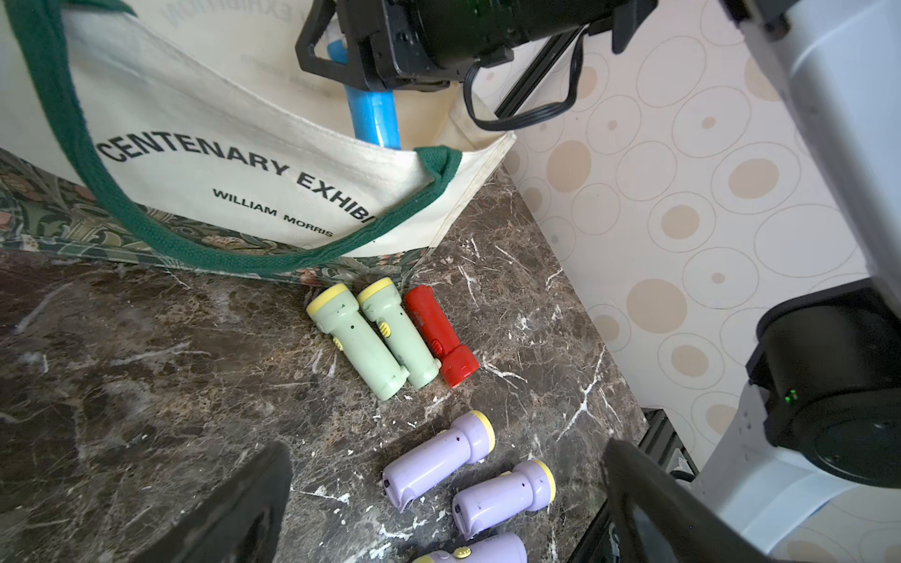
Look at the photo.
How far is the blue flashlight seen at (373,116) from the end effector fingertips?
roughly 21.4 cm
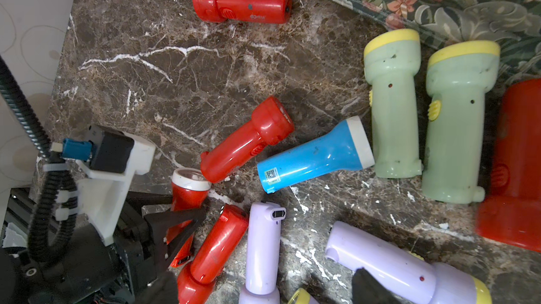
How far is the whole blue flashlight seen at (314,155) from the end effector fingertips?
roughly 13.5 cm
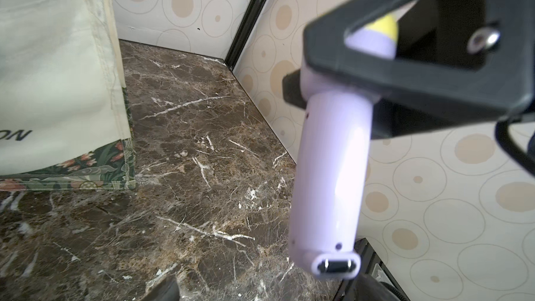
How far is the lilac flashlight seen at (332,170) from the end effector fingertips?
roughly 6.0 cm
